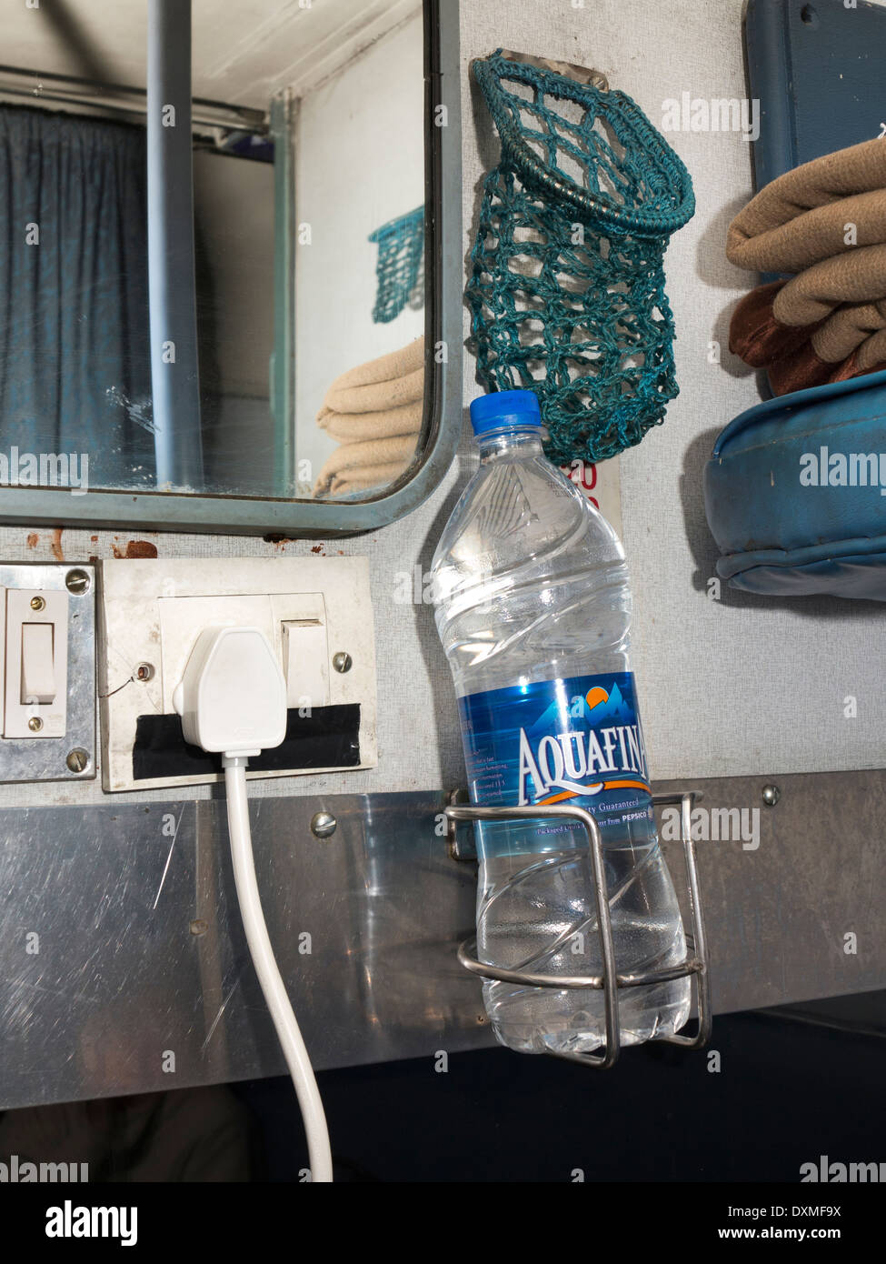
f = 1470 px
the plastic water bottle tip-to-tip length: 12.2 inches
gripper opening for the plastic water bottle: 3.2 inches
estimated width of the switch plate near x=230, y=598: 5.0 inches
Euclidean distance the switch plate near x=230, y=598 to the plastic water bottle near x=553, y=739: 6.5 inches
